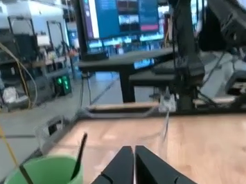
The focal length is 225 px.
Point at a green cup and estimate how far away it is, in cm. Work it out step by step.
Position in the image: (45, 181)
Endpoints: (7, 177), (82, 177)
Apparent size = 82 − 7 = 75 px
Real size ≈ 8.7 cm
Depth = focal length × real size ÷ apparent size = 225 × 8.7 ÷ 75 = 26.1 cm
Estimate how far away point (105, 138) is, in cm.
62.3
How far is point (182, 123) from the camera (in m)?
0.648
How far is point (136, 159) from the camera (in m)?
0.094
